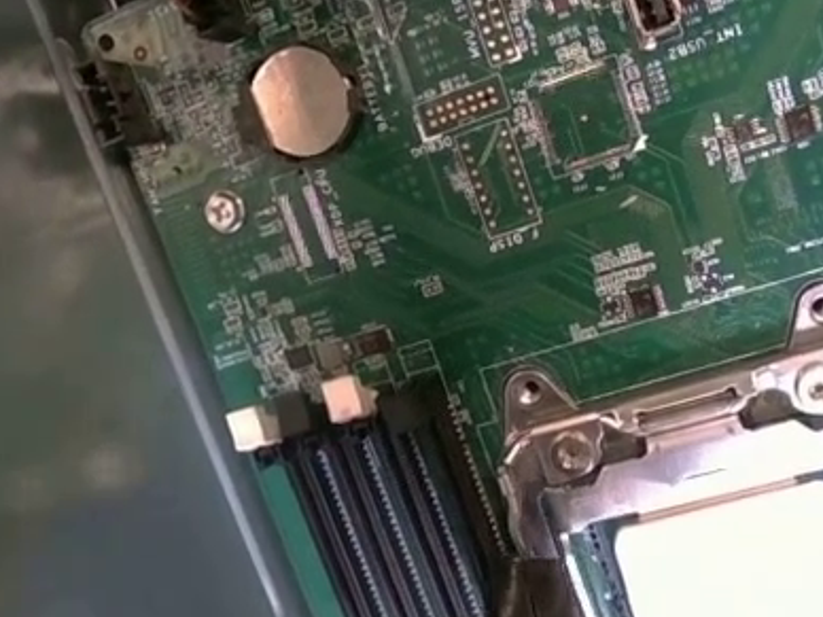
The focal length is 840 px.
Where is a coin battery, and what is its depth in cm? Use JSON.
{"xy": [300, 100], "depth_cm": 15.6}
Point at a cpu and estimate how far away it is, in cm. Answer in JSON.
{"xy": [760, 577], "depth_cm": 15.7}
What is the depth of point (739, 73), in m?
0.145
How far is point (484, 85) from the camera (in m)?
0.154
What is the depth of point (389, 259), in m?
0.165
